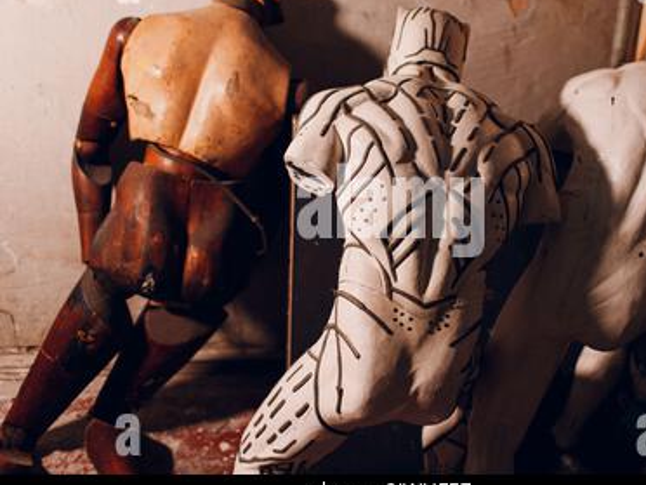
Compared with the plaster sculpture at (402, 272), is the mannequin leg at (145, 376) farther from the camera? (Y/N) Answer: Y
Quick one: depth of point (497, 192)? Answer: Roughly 5.1 feet
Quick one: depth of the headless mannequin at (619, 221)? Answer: Roughly 5.4 feet
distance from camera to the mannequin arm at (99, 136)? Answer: Roughly 6.3 feet
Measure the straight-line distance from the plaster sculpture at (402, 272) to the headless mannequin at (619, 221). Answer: Roughly 1.4 feet
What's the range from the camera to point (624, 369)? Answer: Roughly 6.7 feet
